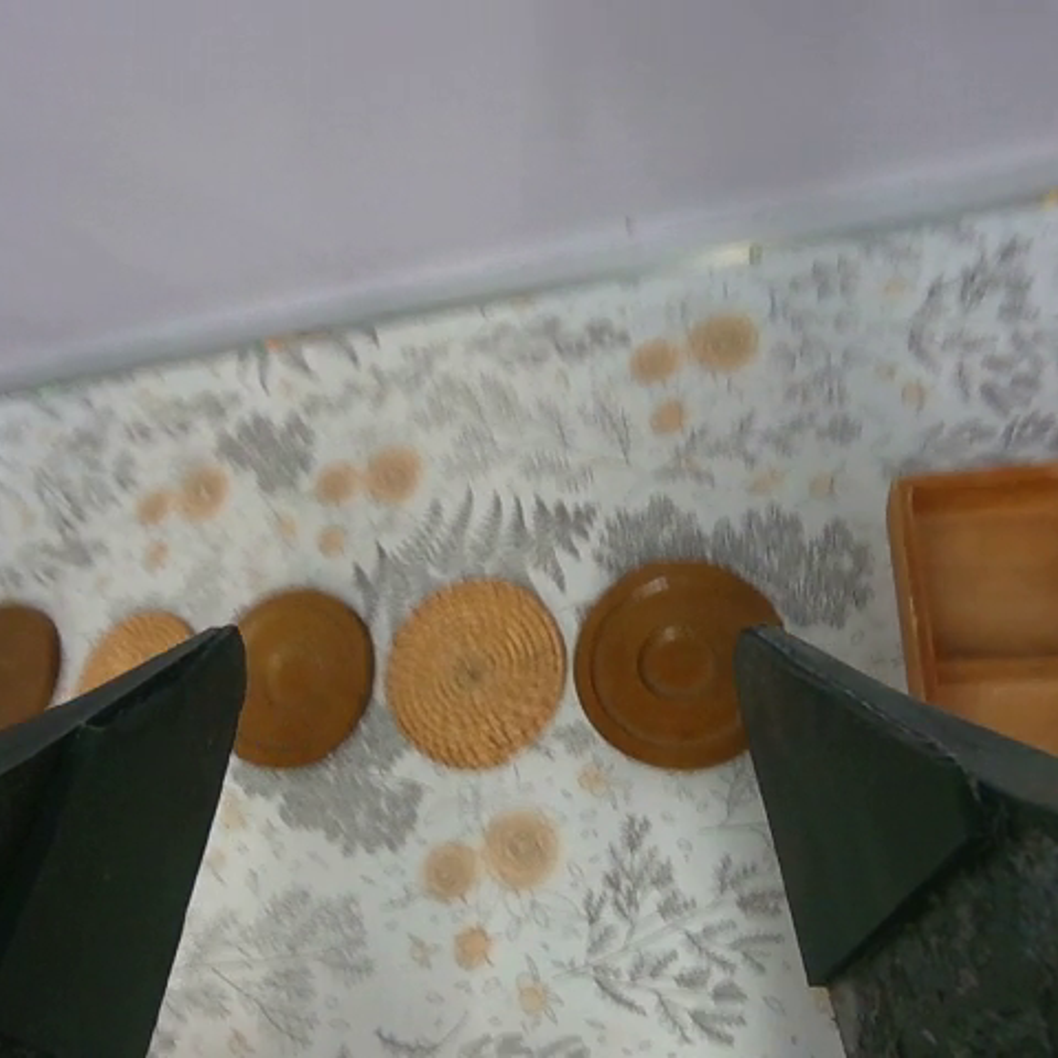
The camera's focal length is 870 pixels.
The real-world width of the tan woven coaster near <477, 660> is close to 4.1 inches.
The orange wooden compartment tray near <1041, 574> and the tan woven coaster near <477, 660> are 11.1 inches apart.
